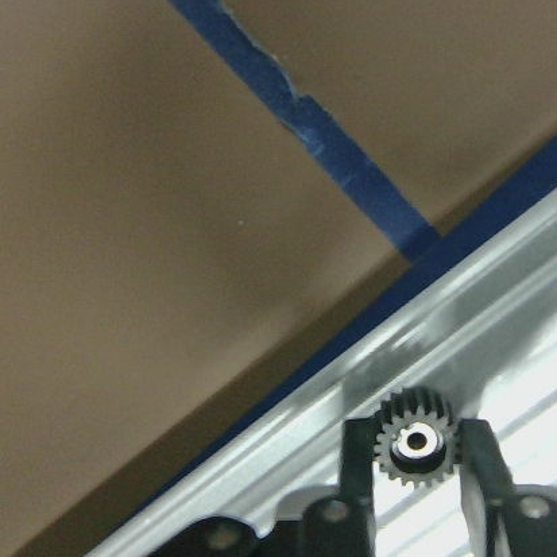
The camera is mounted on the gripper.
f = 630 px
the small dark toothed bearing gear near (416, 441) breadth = 1.8 centimeters.
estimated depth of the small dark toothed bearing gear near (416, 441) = 14.5 centimeters.
